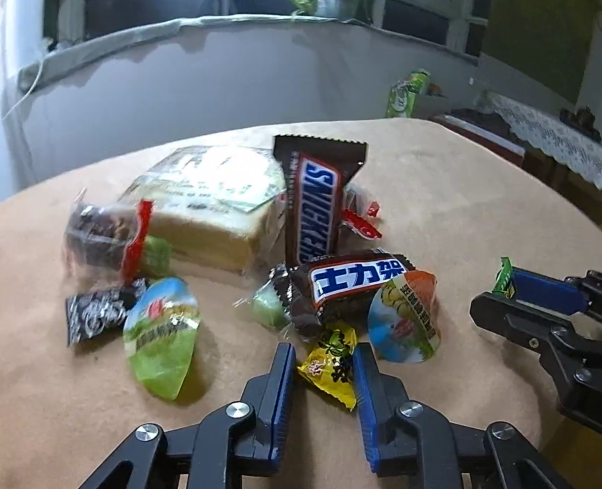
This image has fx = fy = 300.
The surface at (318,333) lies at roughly 12.6 cm from the camera.
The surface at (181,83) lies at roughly 64.2 cm from the camera.
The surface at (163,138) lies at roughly 69.8 cm from the camera.
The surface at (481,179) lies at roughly 31.7 cm from the camera.
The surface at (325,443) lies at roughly 10.1 cm from the camera.
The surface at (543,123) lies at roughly 83.8 cm from the camera.
